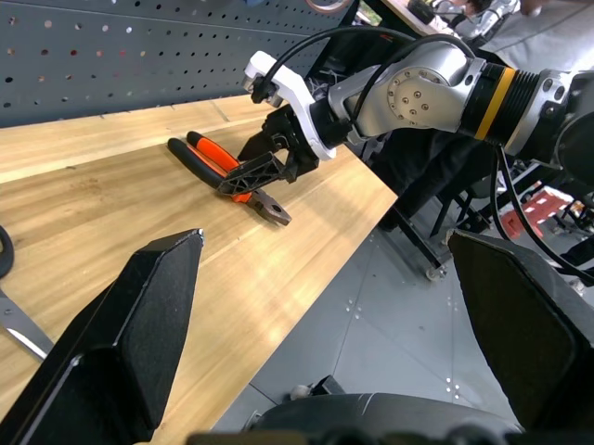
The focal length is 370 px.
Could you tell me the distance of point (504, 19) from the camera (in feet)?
3.704

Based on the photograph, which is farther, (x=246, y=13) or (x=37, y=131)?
(x=246, y=13)

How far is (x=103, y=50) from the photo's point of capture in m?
0.336

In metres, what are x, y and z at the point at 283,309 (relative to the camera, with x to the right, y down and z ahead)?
(-0.013, 0.079, 0.339)

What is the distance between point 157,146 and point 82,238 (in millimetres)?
148

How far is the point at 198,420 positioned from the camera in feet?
0.791

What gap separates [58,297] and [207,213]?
0.154 meters

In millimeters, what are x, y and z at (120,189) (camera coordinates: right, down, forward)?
(-159, -31, 326)

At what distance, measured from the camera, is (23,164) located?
28.9cm

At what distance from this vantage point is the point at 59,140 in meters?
0.322

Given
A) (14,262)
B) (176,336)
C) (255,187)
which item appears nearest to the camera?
(176,336)

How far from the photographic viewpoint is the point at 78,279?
0.841 ft

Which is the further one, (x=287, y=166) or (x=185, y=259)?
(x=287, y=166)

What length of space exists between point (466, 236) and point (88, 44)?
35.8cm

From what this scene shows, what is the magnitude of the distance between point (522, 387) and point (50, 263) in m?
0.283

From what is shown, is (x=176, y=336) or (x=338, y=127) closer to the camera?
(x=176, y=336)

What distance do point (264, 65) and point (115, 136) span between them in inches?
6.56

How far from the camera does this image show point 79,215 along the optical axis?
0.288m

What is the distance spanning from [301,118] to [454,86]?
0.446ft

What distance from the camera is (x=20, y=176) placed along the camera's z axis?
28.2 cm

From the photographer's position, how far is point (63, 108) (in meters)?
0.348

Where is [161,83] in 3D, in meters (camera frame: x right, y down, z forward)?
(-0.161, -0.167, 0.431)

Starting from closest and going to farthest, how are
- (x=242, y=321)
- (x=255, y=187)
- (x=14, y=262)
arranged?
(x=14, y=262), (x=242, y=321), (x=255, y=187)
